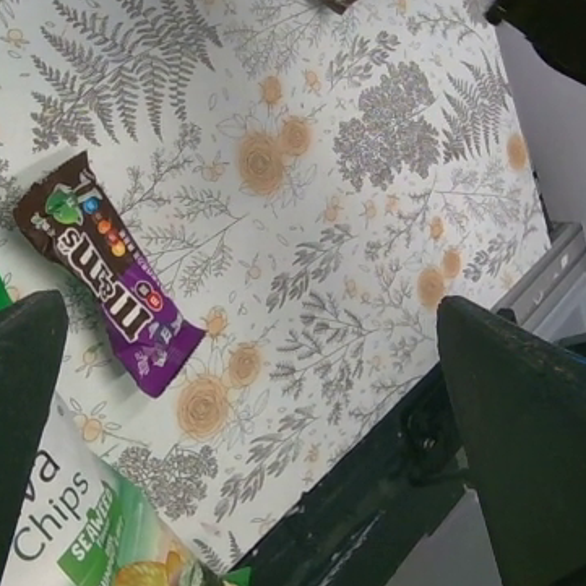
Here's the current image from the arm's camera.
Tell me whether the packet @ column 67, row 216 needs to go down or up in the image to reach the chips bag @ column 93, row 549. down
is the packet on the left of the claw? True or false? true
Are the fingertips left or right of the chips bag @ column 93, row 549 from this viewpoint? right
